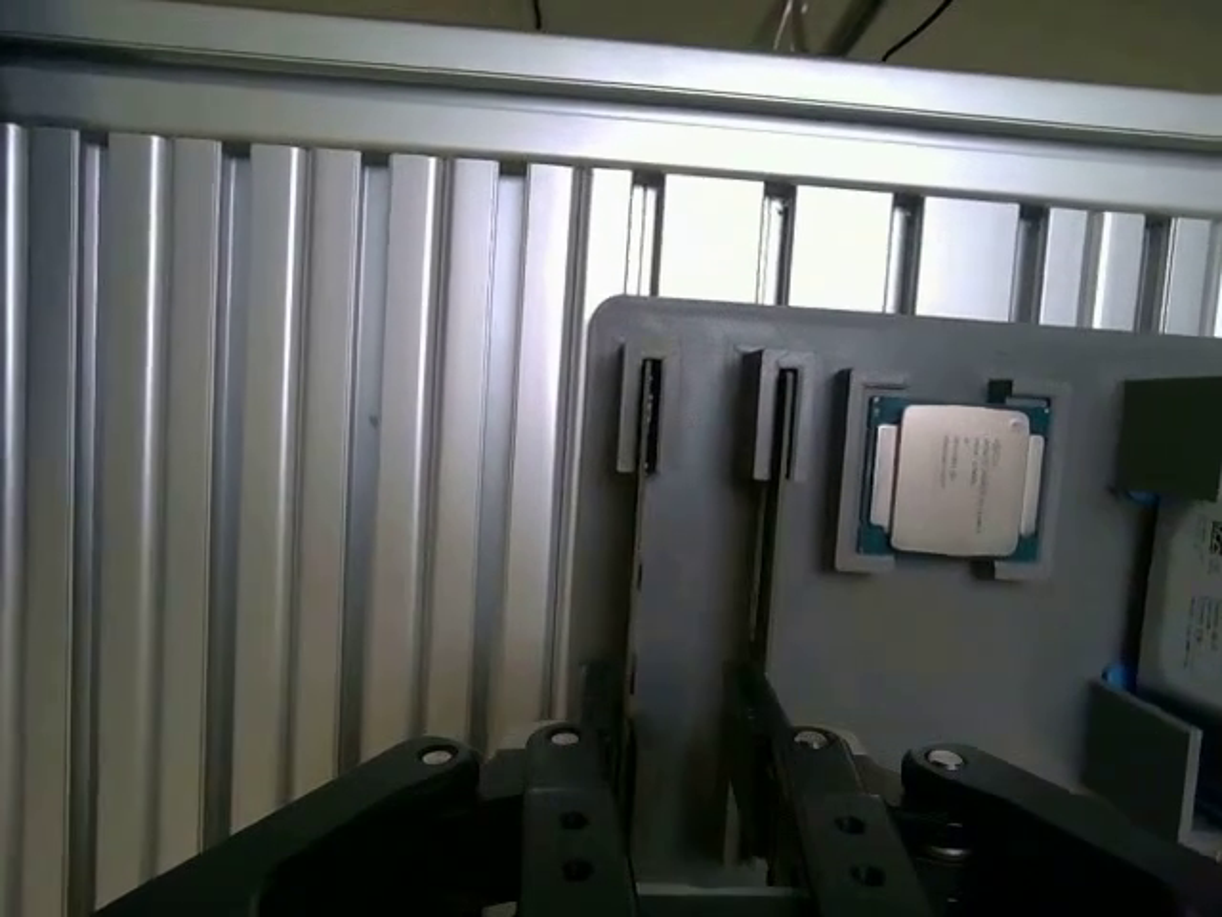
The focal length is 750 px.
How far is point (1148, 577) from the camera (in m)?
0.230
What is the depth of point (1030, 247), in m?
0.233
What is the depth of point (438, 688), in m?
0.230
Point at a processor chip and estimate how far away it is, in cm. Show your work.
Pixel: (961, 457)
Edges: (953, 555), (967, 405)
Size in pixels = sqrt((967 - 953)^2 + (555 - 405)^2) = 151 px
Real size: about 4.3 cm
Distance = focal length * real size / size in pixels = 750 * 4.3 / 151 = 21.4 cm
